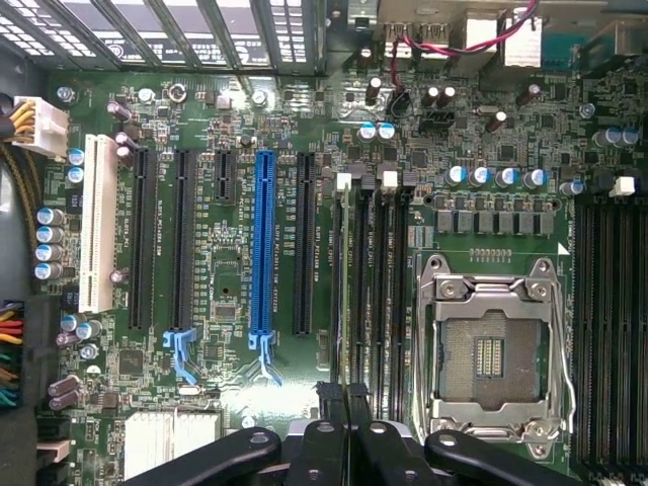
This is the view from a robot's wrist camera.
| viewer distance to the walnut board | no walnut board visible |
| CPU socket in frame | Y |
| board position in the image | <227, 304> |
